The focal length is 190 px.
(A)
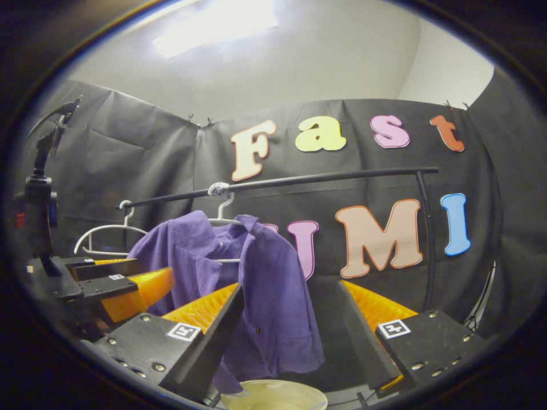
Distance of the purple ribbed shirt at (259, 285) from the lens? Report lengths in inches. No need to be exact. 15
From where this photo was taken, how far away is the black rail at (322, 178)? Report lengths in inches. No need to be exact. 15
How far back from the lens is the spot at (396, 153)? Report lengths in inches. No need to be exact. 26
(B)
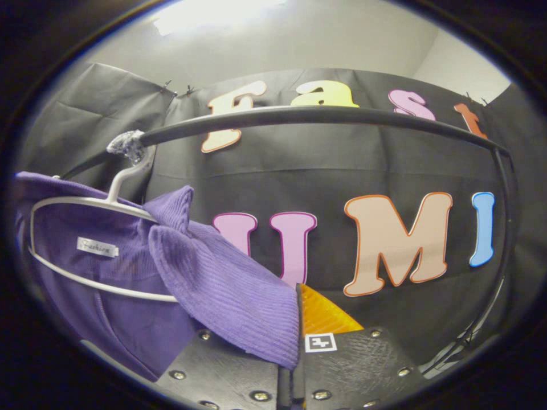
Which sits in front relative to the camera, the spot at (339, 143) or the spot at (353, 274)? spot at (353, 274)
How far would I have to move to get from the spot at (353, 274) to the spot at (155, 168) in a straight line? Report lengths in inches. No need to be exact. 31
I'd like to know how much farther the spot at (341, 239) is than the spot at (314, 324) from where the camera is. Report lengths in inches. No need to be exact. 14
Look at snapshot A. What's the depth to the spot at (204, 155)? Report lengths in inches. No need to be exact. 39
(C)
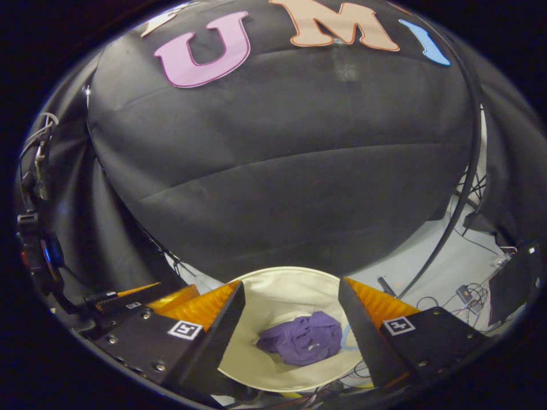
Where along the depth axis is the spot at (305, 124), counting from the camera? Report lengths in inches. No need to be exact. 16
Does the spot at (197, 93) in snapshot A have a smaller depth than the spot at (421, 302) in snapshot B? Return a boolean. false
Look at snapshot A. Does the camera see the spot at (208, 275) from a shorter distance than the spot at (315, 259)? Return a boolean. true
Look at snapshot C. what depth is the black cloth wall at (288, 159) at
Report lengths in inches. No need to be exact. 18
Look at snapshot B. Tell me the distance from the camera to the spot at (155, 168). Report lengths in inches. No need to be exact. 24
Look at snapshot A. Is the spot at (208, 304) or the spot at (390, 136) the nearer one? spot at (208, 304)
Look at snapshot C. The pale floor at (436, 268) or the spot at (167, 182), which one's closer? spot at (167, 182)
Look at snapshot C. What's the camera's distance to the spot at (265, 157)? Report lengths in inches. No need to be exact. 18
